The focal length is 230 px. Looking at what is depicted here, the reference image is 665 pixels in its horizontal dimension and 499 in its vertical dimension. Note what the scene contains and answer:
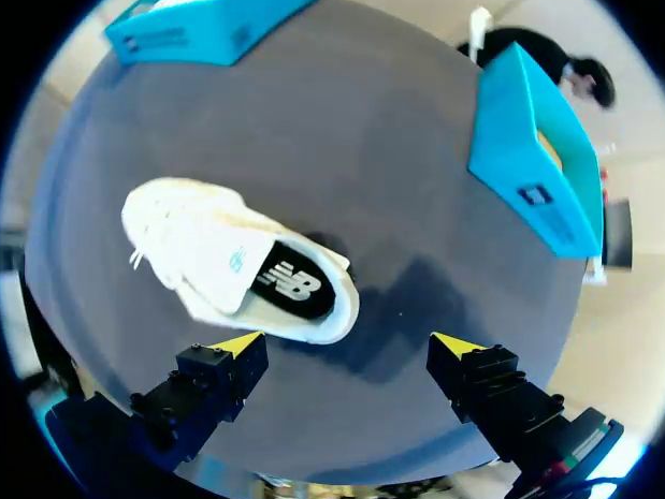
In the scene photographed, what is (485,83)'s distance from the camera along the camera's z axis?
282mm

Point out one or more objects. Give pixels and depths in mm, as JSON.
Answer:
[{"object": "dark insole", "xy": [297, 285], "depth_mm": 222}]

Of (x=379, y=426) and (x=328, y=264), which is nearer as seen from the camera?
(x=328, y=264)

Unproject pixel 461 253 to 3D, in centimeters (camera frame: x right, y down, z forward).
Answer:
(18.9, 0.6, 29.4)

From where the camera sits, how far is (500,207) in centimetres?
30.8

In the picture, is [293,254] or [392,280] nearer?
[293,254]

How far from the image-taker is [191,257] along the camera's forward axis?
155 mm

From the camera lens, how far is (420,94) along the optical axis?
11.21 inches

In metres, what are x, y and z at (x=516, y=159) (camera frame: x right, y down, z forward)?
(0.240, -0.123, 0.208)

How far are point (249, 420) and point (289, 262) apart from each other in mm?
255

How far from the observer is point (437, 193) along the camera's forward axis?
28.8 centimetres

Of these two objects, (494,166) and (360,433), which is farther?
(360,433)

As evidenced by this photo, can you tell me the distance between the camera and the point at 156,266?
145 mm

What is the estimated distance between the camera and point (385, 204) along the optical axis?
276 mm

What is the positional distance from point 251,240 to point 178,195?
0.100m

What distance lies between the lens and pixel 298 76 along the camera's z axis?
0.843 feet

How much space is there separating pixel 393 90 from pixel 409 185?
0.529ft

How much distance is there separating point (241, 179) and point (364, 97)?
207 millimetres
